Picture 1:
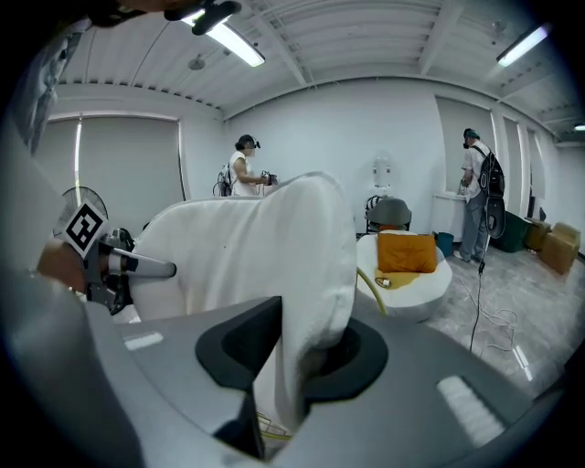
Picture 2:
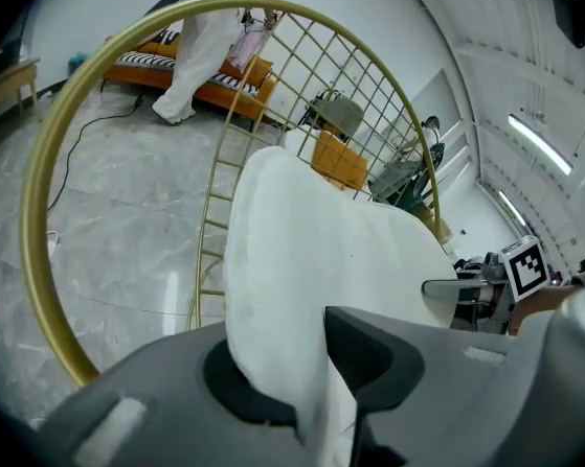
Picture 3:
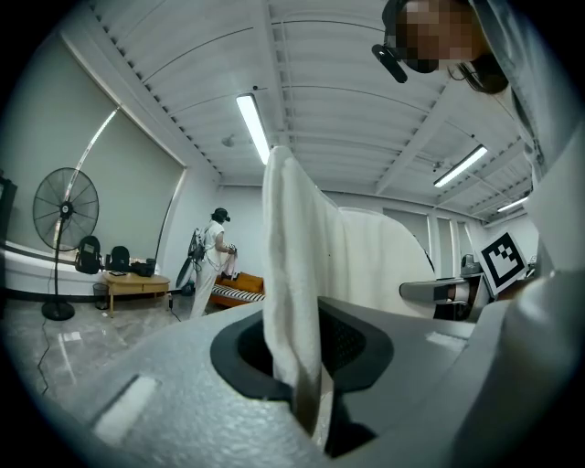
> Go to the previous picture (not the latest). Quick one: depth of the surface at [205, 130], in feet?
It's about 3.5 feet away.
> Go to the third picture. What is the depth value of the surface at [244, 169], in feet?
9.6 feet, roughly.
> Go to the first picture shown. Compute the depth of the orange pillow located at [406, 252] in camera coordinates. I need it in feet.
It's 3.2 feet away.
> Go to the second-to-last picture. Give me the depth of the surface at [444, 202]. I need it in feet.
Looks like 12.8 feet.
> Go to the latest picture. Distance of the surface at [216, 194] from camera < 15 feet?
Yes
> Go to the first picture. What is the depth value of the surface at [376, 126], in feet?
Estimated at 5.3 feet.
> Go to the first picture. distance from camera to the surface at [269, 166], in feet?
Approximately 8.2 feet.
